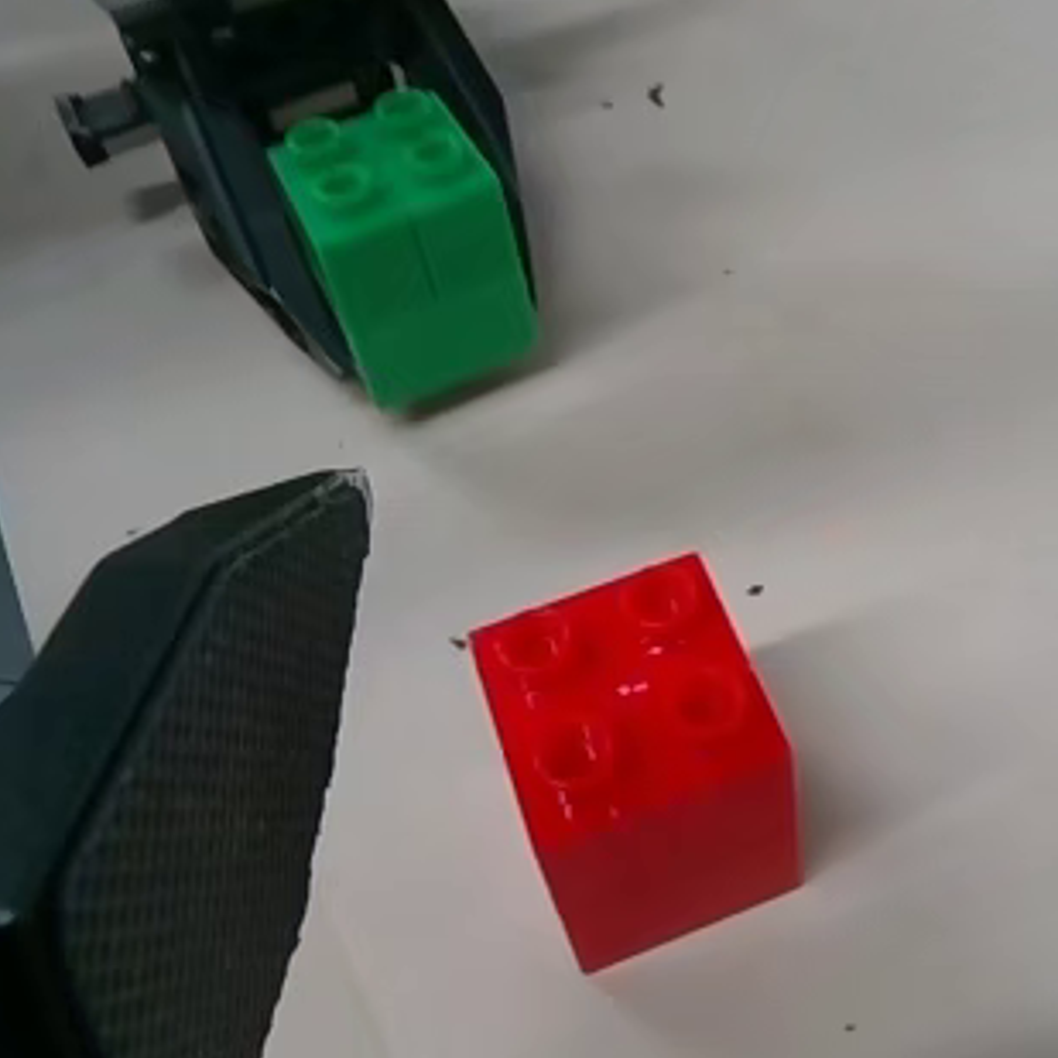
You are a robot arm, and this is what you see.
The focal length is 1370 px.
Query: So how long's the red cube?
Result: 4.4 cm
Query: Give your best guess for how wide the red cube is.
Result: 2.9 cm
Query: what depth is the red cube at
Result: 14.8 cm
